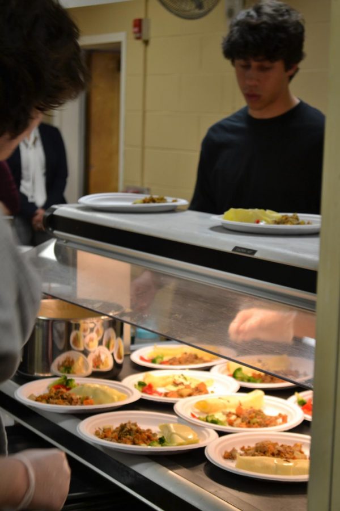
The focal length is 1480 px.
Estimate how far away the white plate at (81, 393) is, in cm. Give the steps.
Edges: (14, 394), (140, 394)
Real span ≈ 26.1 cm
Span in the image = 140 - 14 = 126 px
Distance from the camera = focal length * real span / span in the image = 1480 * 26.1 / 126 = 306.6 cm
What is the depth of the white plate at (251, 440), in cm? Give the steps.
Edges: (205, 455), (309, 458)
Real span ≈ 19.8 cm
Span in the image = sqrt((309 - 205)^2 + (458 - 455)^2) = 104 px
Distance from the camera = focal length * real span / span in the image = 1480 * 19.8 / 104 = 281.8 cm
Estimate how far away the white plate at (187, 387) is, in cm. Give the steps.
Edges: (123, 384), (239, 385)
Real span ≈ 24.6 cm
Span in the image = sqrt((239 - 123)^2 + (385 - 384)^2) = 116 px
Distance from the camera = focal length * real span / span in the image = 1480 * 24.6 / 116 = 313.9 cm
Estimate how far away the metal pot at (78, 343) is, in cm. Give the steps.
Edges: (22, 352), (124, 353)
Real span ≈ 21.8 cm
Span in the image = sqrt((124 - 22)^2 + (353 - 352)^2) = 102 px
Distance from the camera = focal length * real span / span in the image = 1480 * 21.8 / 102 = 316.3 cm
